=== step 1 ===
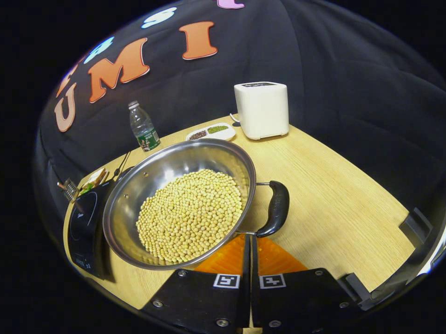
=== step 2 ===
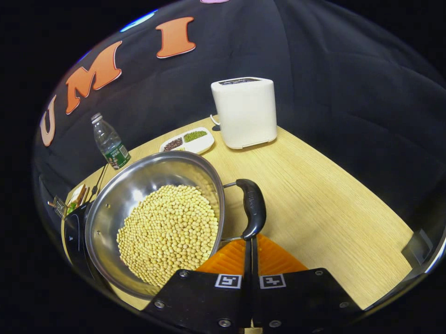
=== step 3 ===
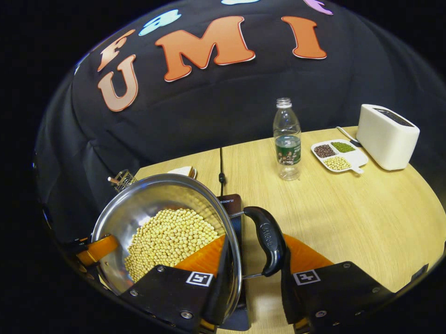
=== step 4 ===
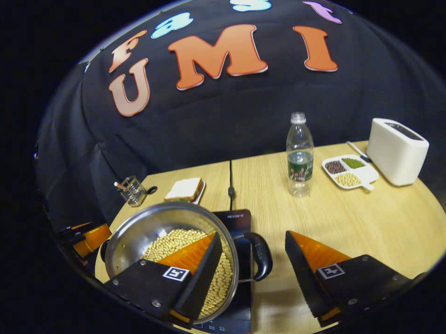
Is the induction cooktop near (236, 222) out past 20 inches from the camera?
no
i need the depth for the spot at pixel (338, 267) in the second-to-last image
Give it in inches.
1.9
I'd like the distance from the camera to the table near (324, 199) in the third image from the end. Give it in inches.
7.0
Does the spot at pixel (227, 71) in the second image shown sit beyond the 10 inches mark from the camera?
yes
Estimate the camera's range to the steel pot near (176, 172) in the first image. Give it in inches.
12.2
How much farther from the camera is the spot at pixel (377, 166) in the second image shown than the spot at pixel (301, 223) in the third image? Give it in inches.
5.4
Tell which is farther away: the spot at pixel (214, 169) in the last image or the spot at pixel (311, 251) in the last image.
spot at pixel (214, 169) in the last image
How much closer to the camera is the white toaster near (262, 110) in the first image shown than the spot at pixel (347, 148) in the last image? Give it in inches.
4.4
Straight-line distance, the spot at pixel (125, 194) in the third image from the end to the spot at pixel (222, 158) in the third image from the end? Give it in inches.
9.1
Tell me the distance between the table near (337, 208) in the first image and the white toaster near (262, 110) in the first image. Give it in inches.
11.3
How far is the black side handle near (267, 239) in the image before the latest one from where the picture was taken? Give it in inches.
4.2
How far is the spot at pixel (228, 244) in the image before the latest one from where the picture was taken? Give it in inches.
4.5
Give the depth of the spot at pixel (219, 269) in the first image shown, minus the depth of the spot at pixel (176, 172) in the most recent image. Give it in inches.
-22.5
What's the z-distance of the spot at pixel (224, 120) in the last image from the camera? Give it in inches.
21.9
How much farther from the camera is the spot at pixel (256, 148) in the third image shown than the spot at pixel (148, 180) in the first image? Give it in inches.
9.5
